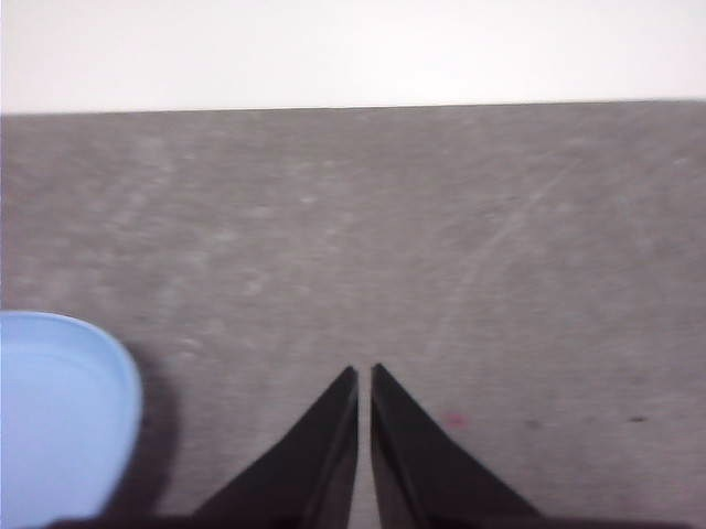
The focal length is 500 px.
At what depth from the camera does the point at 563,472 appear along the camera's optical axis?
0.231 metres

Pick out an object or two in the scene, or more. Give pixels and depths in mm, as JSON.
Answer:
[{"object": "blue plate", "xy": [56, 414], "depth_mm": 258}]

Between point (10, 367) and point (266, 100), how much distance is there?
48.5 cm

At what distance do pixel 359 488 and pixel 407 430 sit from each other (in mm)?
155

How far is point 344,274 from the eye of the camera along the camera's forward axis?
14.22 inches

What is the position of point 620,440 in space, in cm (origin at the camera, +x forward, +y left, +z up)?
(24.4, -12.6, -8.7)

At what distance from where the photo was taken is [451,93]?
2.171 ft

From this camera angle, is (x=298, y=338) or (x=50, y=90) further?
(x=50, y=90)

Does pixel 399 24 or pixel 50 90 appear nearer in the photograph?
pixel 399 24

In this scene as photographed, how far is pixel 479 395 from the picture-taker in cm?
26.9

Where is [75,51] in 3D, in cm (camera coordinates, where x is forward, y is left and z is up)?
(63.5, 36.4, 27.0)

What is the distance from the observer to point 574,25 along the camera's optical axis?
24.06 inches

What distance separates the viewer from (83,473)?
0.763 ft

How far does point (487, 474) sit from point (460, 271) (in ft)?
0.959

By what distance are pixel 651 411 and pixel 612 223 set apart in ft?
0.658

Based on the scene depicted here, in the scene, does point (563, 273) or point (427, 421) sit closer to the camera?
point (427, 421)

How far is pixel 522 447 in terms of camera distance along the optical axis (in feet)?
0.794

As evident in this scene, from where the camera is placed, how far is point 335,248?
0.391 m
